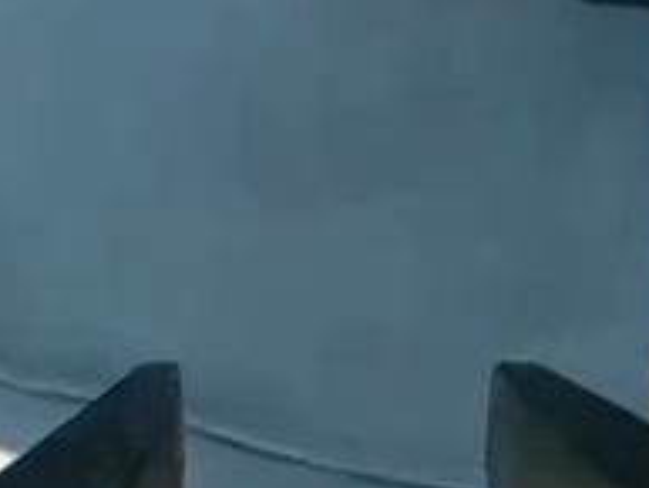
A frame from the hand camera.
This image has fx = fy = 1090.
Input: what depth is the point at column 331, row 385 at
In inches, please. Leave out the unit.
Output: 14.4
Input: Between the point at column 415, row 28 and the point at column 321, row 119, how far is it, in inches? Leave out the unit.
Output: 2.1
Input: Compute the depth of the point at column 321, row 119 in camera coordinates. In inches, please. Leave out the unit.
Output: 16.2
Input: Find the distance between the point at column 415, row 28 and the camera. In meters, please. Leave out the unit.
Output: 0.425
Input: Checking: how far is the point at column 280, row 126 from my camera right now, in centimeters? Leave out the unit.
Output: 41.2
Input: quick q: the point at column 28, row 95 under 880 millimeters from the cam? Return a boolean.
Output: True
